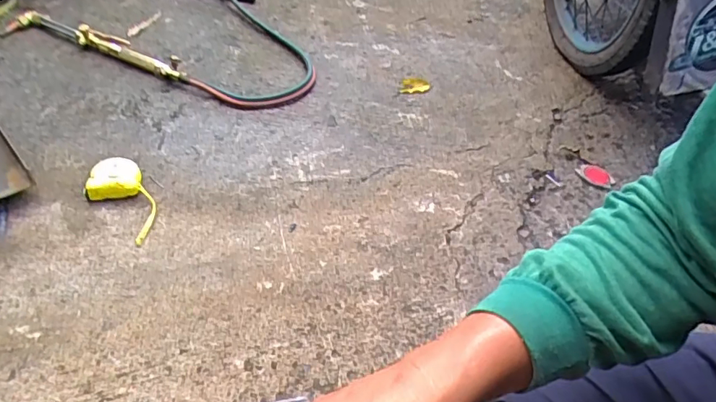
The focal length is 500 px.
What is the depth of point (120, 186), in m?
0.828
